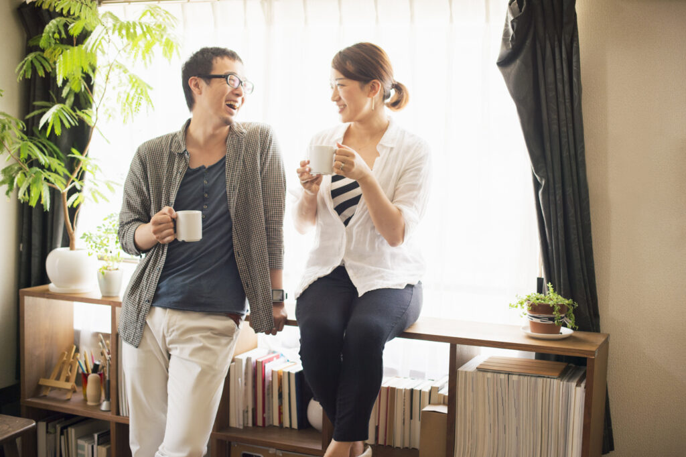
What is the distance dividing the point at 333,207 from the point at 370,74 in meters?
0.45

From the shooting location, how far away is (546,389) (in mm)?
1788

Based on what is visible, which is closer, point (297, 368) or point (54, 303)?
point (297, 368)

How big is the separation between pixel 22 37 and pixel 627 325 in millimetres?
2931

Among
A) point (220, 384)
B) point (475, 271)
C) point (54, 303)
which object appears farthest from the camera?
point (54, 303)

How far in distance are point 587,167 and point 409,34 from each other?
2.78 feet

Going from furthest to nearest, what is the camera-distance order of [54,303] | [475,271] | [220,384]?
[54,303]
[475,271]
[220,384]

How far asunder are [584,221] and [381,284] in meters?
0.78

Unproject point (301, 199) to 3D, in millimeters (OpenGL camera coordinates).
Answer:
(-138, 96, -1933)

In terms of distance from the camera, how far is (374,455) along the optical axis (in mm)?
2047

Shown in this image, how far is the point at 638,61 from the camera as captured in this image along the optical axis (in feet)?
6.76

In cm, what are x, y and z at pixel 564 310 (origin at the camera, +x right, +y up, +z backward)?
(69, -26, -183)

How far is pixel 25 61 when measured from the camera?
245 centimetres

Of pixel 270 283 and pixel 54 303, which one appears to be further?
pixel 54 303

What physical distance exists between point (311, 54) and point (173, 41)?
567 millimetres

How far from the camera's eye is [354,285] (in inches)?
73.3

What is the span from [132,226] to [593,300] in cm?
159

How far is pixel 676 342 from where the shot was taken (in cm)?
204

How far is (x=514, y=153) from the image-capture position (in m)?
2.21

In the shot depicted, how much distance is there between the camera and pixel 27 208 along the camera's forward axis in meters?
2.79

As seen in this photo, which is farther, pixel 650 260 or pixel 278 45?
pixel 278 45

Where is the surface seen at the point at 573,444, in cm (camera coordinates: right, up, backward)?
(69, -65, -175)

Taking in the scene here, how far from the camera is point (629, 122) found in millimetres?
2072
